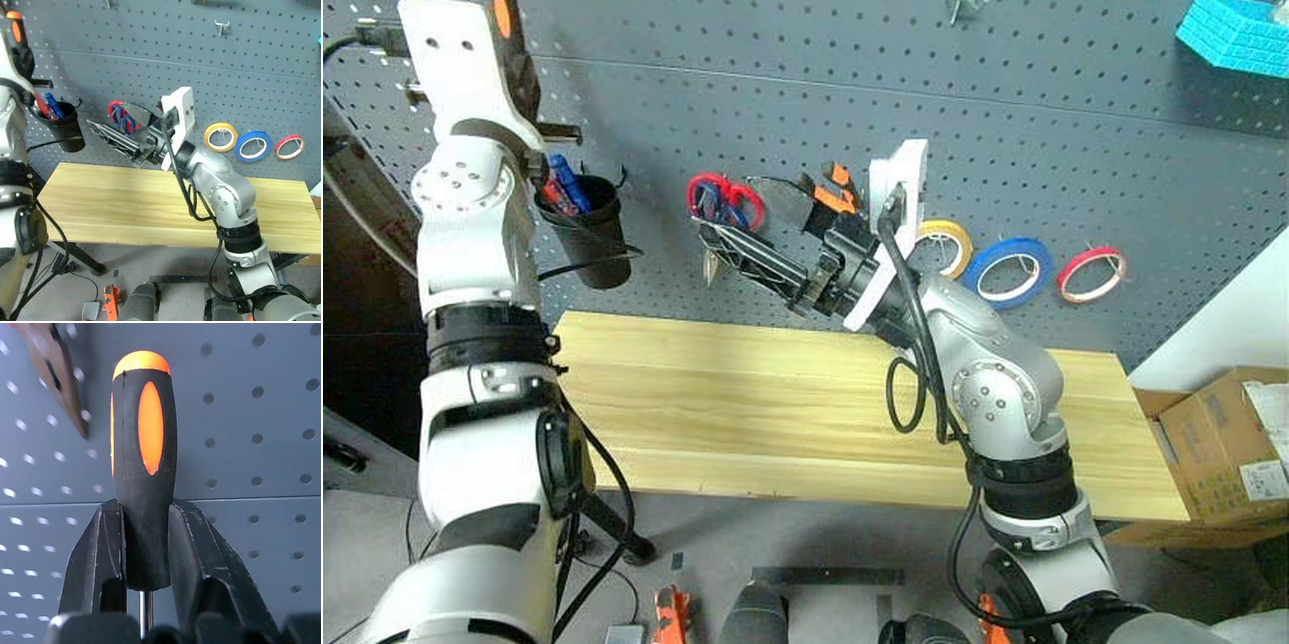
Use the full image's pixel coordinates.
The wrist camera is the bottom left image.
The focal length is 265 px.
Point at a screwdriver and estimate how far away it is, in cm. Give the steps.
Position in the image: (145, 456)
Endpoints: (115, 487), (173, 487)
Size in the image = 173 - 115 = 58 px
Physical size ≈ 2.0 cm
Distance from the camera = focal length · physical size / size in the image = 265 · 2.0 / 58 = 9.1 cm
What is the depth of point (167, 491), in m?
0.09
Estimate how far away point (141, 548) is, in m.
0.09
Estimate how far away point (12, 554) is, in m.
0.21
